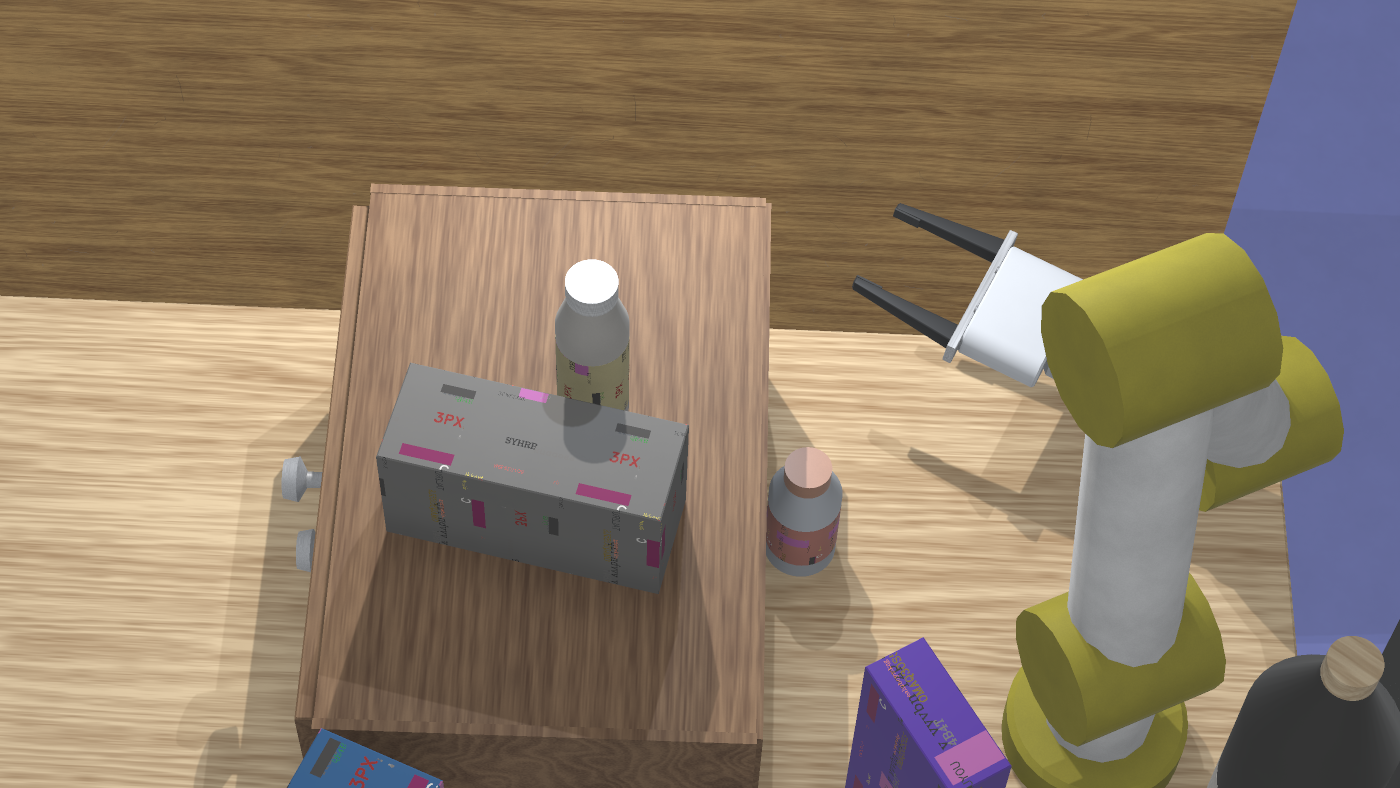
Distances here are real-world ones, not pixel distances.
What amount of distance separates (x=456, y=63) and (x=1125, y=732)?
2.323ft

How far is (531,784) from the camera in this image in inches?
63.75

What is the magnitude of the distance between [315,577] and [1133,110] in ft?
2.492

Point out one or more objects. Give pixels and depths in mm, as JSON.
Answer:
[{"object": "bottle", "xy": [803, 513], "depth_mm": 1771}]

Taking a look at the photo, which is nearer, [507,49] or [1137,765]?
[1137,765]

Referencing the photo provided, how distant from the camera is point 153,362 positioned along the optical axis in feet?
6.263

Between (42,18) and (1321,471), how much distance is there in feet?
4.758

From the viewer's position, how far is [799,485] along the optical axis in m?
1.754

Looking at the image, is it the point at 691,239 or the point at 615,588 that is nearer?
the point at 615,588

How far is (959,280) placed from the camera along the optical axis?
2249 mm

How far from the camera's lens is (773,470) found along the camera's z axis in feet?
6.155

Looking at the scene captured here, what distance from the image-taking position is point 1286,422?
1.737 m

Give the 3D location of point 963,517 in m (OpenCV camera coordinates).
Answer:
(0.175, 0.082, 1.861)

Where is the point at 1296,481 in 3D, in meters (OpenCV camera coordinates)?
(0.610, 0.089, 2.872)

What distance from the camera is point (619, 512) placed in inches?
60.83

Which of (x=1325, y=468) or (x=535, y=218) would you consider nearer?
(x=535, y=218)

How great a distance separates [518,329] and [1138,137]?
59.4 centimetres

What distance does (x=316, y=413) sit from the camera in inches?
74.43
